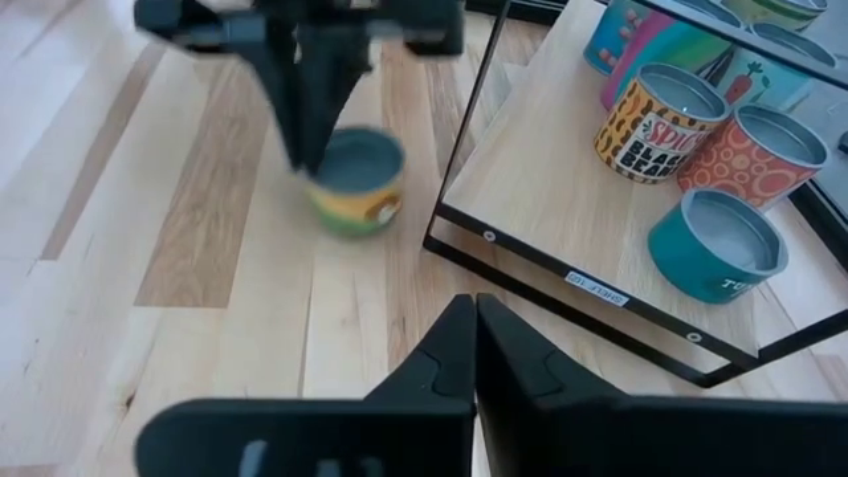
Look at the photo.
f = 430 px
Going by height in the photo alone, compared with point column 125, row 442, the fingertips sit higher.
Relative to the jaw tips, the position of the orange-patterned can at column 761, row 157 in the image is higher.
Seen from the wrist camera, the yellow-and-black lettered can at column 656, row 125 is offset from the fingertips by 0.141 meters to the right.
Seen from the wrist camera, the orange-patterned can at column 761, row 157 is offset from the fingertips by 0.202 meters to the right.
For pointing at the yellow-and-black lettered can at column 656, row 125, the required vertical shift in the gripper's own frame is up.
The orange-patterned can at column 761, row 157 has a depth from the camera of 0.272 meters.
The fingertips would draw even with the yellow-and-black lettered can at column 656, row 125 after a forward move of 0.199 meters.
